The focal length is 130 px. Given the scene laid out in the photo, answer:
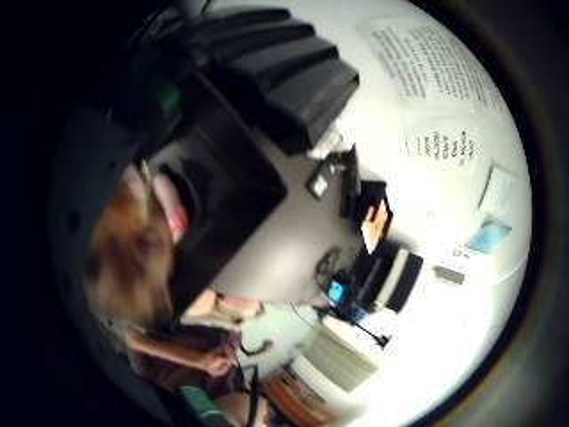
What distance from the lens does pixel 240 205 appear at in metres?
0.242

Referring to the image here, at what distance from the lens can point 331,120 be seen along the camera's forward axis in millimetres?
217

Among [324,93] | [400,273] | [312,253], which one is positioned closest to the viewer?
[324,93]

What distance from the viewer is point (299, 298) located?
52.0 centimetres

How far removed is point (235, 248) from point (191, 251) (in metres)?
0.157

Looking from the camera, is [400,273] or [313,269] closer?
[313,269]

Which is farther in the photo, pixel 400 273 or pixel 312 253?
pixel 400 273

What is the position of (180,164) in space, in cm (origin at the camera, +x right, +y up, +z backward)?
(-23.7, 9.0, -23.5)

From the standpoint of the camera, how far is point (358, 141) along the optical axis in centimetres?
49.9

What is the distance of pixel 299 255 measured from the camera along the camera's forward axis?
19.34 inches

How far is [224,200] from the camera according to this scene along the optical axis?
0.960 ft

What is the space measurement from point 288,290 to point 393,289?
968 mm

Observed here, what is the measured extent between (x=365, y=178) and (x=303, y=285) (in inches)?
24.67

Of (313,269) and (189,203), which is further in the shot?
(313,269)

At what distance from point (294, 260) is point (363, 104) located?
0.615 m

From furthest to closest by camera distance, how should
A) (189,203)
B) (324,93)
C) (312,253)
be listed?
(312,253) > (189,203) > (324,93)

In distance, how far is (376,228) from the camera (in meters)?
0.623

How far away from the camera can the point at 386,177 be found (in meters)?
0.558

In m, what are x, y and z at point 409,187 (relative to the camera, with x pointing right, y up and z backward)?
(0.588, 0.088, -0.504)

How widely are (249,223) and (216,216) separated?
13.9 cm

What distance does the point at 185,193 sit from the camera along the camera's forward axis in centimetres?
25.2

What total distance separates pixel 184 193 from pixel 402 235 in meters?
1.357

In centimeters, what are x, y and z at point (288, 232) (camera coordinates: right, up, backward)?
(0.1, -9.1, -45.5)
